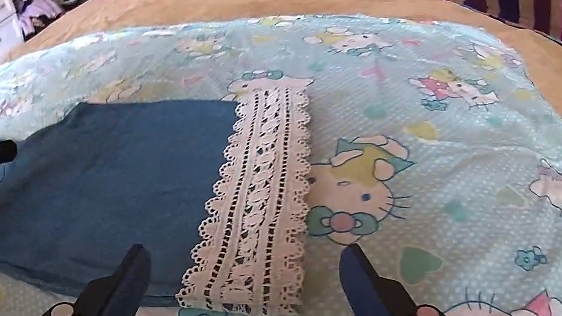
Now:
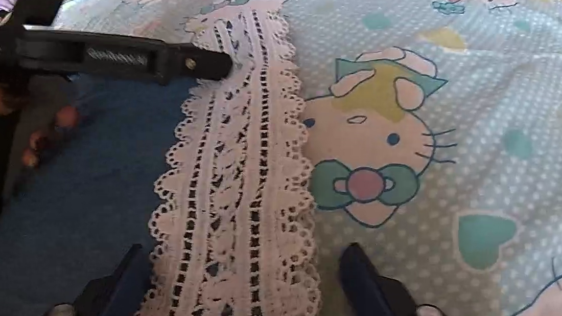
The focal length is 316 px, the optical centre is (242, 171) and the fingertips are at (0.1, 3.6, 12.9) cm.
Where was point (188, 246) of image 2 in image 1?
[225, 244]
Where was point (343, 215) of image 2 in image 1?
[325, 239]
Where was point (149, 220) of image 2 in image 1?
[199, 225]
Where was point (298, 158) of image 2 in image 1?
[301, 202]
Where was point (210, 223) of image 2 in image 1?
[240, 233]
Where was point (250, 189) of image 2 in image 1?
[269, 216]
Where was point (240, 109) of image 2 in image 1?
[268, 164]
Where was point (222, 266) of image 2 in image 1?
[246, 258]
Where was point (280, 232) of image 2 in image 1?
[285, 242]
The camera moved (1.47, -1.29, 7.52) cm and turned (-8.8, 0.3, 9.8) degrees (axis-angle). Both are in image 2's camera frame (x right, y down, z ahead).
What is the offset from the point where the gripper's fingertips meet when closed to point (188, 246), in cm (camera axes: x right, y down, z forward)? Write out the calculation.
Match in image 1: (225, 244)
Lens distortion: small
Corrected for the turn = (225, 244) rotated by (8.8, -0.3, -9.8) degrees = (232, 196)
Parallax in y = 196 - 246 = -50 px
Pixels from centre = 196 - 171 = 25 px
Depth = (focal length * move down - pixels from centre * move ahead) / parallax = (316 * (-1.29) - 25 * 7.52) / (-50) = (-407.64 - 188) / (-50) = -595.64 / (-50) = 11.9 cm
Right of the camera = (x - centre x) * depth / focal length = (188 - 242) * 11.9 / 316 = -2.0 cm
Down from the camera = (y - centre y) * depth / focal length = (246 - 171) * 11.9 / 316 = 2.8 cm
Offset = (right, down, depth) - fingertips = (-2.0, 2.8, 11.9) - (0.1, 3.6, 12.9) = (-2.1, -0.8, -1.0) cm
Would closing now pinch that exact spot? maybe
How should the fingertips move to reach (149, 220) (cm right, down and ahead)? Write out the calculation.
Match in image 1: (199, 225)
Lens distortion: small
Corrected for the turn = (199, 225) rotated by (8.8, -0.3, -9.8) degrees = (204, 183)
Parallax in x = 204 - 149 = 55 px
Pixels from centre = 204 - 242 = -38 px
Depth = (focal length * move right - pixels from centre * move ahead) / parallax = (316 * 1.47 - (-38) * 7.52) / 55 = (464.52 - (-285.76)) / 55 = 750.28 / 55 = 13.6 cm
Right of the camera ≈ -4.2 cm
Down from the camera ≈ 2.2 cm
Offset = (right, down, depth) - fingertips = (-4.2, 2.2, 13.6) - (0.1, 3.6, 12.9) = (-4.3, -1.4, 0.7) cm
Would closing now pinch that exact spot? maybe
